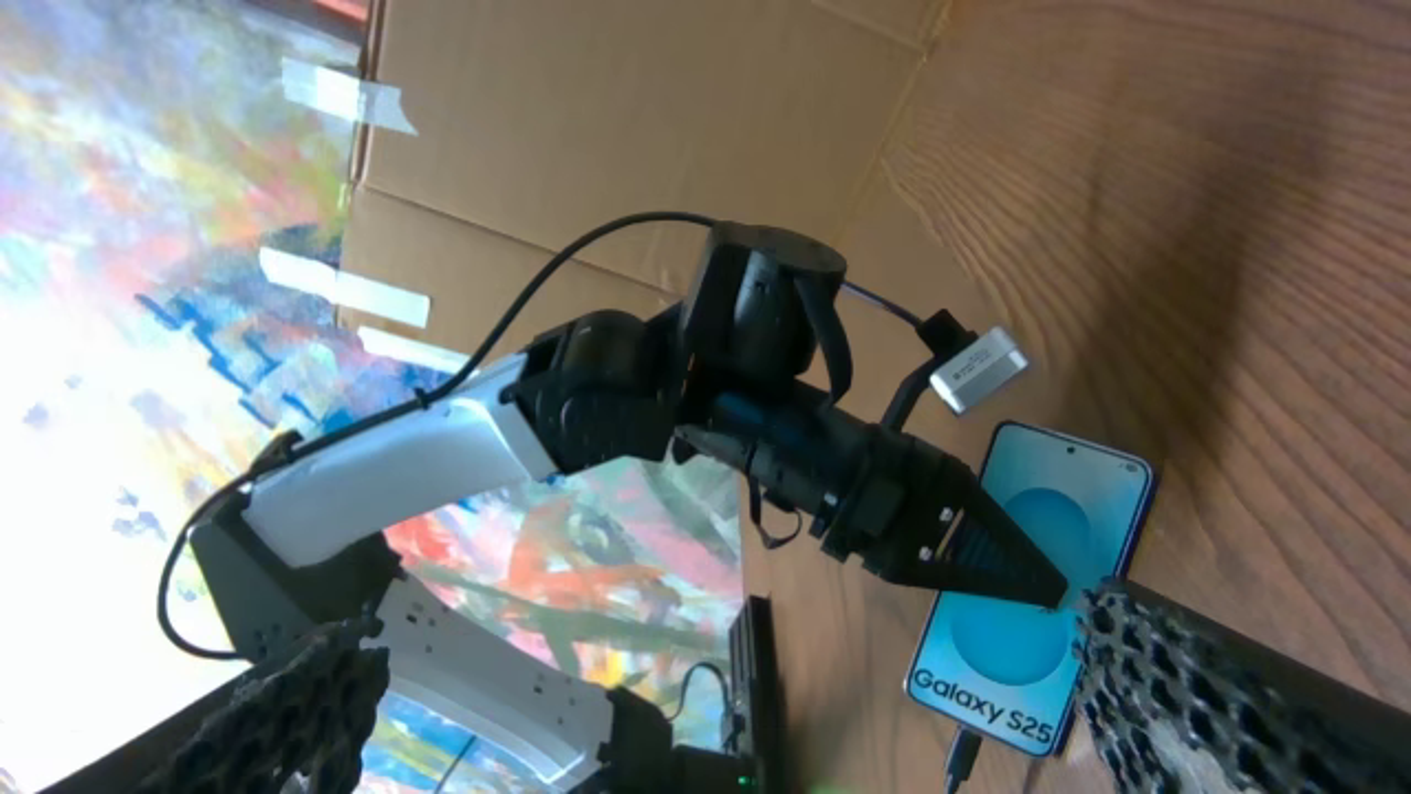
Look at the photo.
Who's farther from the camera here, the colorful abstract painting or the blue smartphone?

The colorful abstract painting

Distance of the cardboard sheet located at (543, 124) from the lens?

~836 millimetres

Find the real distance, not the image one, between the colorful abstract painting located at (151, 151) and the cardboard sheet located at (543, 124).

~504 millimetres

